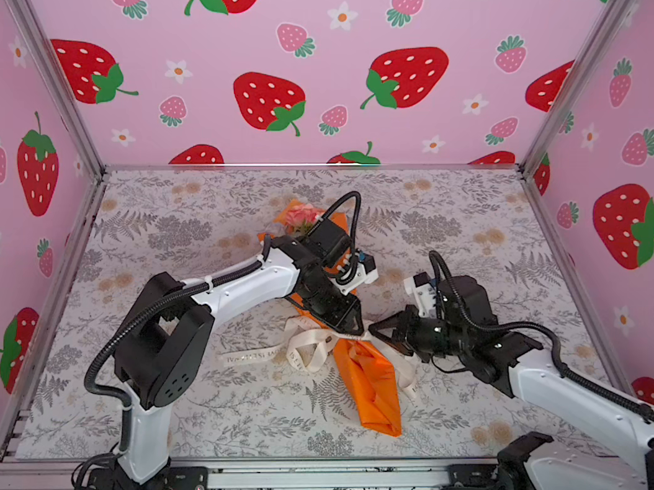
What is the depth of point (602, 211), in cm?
97.8
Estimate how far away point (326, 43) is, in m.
1.007
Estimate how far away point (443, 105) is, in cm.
113.1
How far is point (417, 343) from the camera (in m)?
0.744
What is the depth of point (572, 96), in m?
1.071
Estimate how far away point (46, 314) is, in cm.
100.9
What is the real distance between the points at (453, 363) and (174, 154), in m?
0.864
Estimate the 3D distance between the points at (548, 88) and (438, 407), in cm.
78.7
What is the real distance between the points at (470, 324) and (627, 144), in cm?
57.5
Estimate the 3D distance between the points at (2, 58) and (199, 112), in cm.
42.6
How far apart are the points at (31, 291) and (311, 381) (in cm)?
65.0
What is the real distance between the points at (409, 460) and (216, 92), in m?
0.880
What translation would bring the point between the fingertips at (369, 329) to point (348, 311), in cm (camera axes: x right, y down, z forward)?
-4.8, -4.9, -6.9
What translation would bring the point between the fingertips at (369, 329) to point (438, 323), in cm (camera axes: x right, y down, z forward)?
9.5, -3.5, -9.6
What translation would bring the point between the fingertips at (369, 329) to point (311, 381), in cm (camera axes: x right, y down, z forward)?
-10.5, 11.2, 4.2
